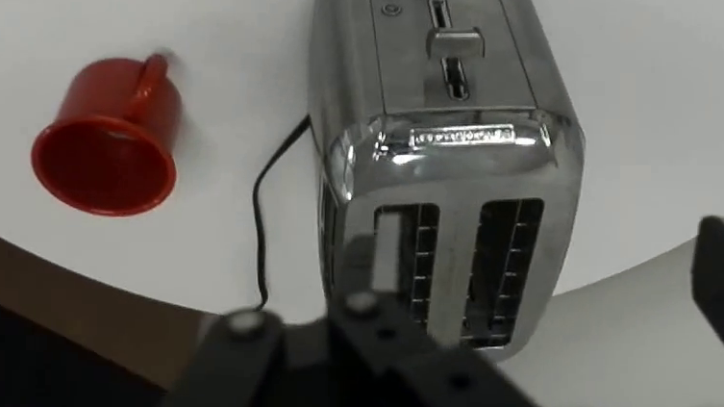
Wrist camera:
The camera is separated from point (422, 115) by 35.0 centimeters.
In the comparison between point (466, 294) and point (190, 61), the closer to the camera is point (466, 294).
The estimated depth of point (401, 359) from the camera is 10.4 centimeters.
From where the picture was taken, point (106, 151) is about 52.8 centimeters away.
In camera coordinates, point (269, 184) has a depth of 60.5 centimeters.
